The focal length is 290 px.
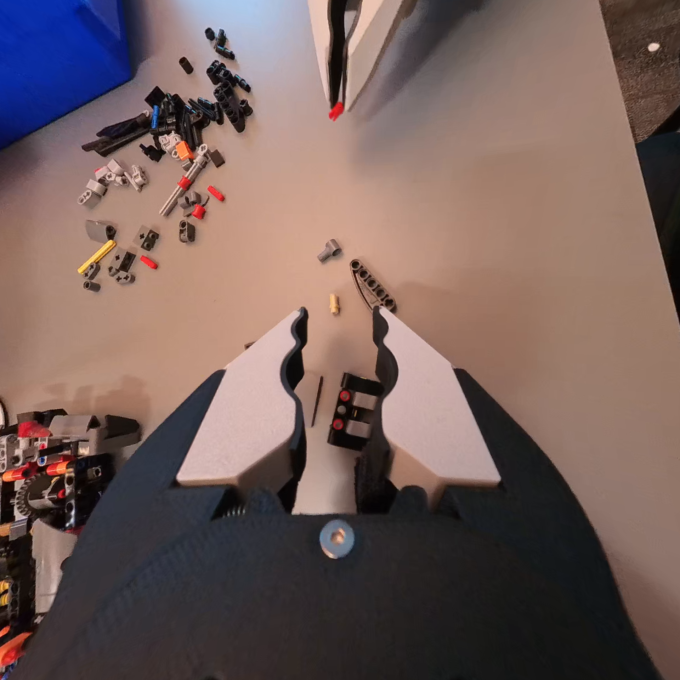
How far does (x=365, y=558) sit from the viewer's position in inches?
1.84

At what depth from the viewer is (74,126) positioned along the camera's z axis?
26.4 cm

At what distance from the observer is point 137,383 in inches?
8.31

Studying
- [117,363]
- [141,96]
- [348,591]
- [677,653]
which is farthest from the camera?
[141,96]

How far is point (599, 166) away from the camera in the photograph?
0.156 meters

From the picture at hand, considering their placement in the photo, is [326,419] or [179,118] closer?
[326,419]

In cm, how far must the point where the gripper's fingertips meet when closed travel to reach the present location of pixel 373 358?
3.9

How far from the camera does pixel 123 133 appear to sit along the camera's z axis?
0.780 ft

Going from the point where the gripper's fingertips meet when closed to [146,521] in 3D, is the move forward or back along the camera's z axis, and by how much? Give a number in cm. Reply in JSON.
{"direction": "back", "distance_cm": 9.7}

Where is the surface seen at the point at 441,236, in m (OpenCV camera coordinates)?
(0.061, -0.062, 0.172)

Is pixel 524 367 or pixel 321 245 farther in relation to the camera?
pixel 321 245

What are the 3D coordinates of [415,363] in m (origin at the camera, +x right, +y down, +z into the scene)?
(0.025, 0.008, 0.095)

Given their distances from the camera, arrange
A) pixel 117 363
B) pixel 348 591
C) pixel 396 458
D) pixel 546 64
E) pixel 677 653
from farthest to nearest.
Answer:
pixel 117 363 → pixel 546 64 → pixel 677 653 → pixel 396 458 → pixel 348 591

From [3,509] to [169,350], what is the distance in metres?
0.150

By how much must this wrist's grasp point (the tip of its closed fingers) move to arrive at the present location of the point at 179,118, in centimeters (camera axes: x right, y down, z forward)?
(-13.0, -16.3, 7.9)

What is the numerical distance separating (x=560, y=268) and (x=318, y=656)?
0.187 m

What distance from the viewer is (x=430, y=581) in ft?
0.145

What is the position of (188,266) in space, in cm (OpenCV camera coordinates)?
(-11.3, -5.5, 21.4)

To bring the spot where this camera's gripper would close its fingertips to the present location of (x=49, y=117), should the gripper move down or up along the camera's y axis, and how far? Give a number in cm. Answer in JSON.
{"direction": "up", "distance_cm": 19.2}

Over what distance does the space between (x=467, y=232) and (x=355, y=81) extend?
0.335ft

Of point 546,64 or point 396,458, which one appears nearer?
point 396,458

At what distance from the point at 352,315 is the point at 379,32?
0.139 meters

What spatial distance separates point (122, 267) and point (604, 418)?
1.067ft

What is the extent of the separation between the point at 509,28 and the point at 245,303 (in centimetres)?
24.0

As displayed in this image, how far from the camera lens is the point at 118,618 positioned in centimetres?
4.1

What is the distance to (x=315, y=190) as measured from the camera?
7.73 inches

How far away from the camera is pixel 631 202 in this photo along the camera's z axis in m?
0.150
